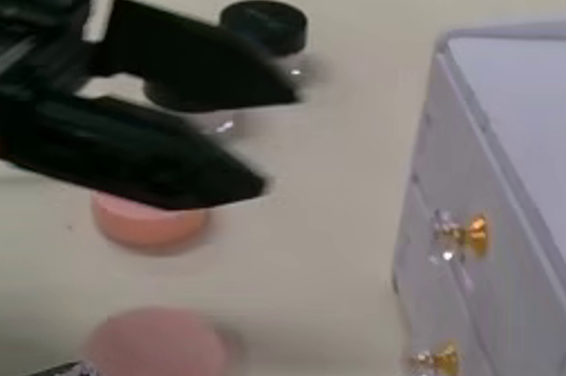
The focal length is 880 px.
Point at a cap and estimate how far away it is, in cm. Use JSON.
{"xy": [274, 25], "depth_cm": 49.2}
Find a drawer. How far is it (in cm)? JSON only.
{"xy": [538, 348], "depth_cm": 24.8}
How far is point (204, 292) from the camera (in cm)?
40.3
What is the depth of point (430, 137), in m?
0.329
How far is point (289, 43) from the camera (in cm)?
49.3
